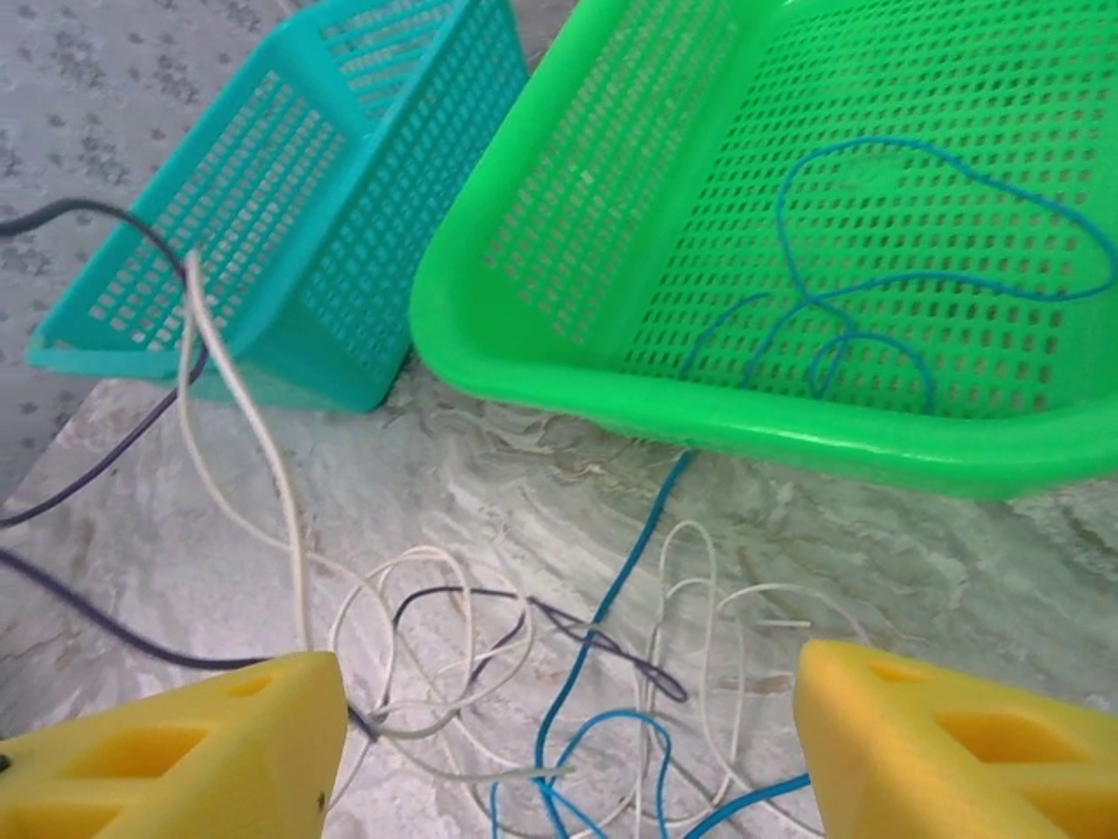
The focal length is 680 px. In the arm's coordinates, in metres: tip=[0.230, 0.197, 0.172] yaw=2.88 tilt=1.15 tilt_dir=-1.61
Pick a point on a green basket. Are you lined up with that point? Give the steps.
Green basket: pixel (612, 222)
Where the gripper would land, going straight down: (807, 817)
Offset right in the picture ≈ -0.029 m
Offset up in the picture ≈ 0.257 m
Picture right, in the arm's axes = (cos(yaw), sin(yaw)) = (cos(2.88), sin(2.88)) = (-0.966, 0.259)
Picture up, in the arm's axes = (-sin(yaw), cos(yaw)) = (-0.259, -0.966)
Move = offset right × picture right + offset up × picture up = -0.029 × (-0.966, 0.259) + 0.257 × (-0.259, -0.966) = (-0.039, -0.256) m
New position = tip + move = (0.230, 0.197) + (-0.039, -0.256) = (0.191, -0.059) m
Length of the move = √((-0.039)² + (-0.256)²) = 0.259 m
Lined up (within 0.02 m)? 0.259 ≥ 0.02, so no
